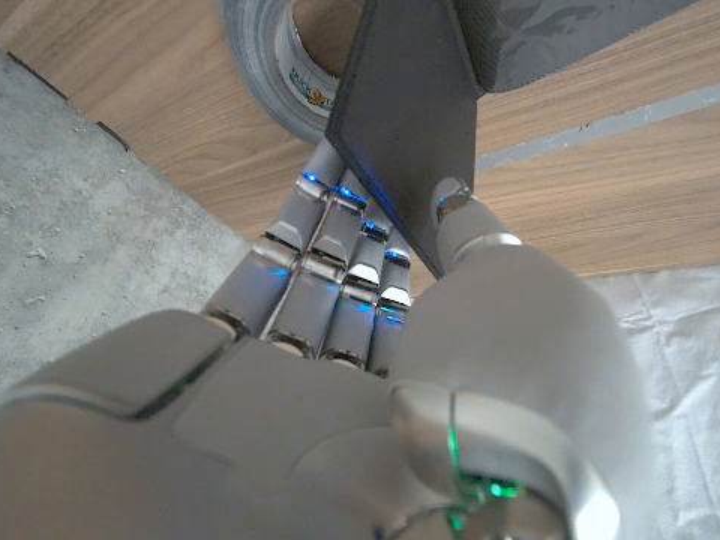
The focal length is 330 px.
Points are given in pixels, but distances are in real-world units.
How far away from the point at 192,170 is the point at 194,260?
11.0cm

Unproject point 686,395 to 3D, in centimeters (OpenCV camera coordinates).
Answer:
(36.8, 13.0, 33.6)

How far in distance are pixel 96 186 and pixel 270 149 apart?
0.188m

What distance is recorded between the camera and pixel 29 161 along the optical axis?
13.53 inches

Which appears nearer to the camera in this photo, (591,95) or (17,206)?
(591,95)

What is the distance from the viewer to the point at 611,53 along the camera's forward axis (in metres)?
0.228

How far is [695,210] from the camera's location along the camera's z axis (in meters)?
0.324

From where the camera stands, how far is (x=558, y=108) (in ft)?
0.879

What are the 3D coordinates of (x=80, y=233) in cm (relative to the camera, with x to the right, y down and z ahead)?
(-28.1, -3.4, 36.9)

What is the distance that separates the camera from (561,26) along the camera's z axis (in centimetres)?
20.5

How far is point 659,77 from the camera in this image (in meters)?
0.232

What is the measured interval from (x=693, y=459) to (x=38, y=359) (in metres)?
0.651

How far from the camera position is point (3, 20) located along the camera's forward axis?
30.7 cm

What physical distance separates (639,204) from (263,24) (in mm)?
387

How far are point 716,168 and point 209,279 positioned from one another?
0.583m

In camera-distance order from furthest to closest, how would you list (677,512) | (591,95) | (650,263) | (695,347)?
(650,263) → (695,347) → (677,512) → (591,95)

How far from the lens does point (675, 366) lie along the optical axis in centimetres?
35.2

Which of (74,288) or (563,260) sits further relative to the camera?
(563,260)

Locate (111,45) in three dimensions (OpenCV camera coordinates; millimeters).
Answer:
(-206, -174, 306)

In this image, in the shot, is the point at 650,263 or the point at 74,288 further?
the point at 650,263

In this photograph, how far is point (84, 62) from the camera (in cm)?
32.6

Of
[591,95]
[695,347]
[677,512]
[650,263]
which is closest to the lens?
[591,95]

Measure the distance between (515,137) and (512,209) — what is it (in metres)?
0.095
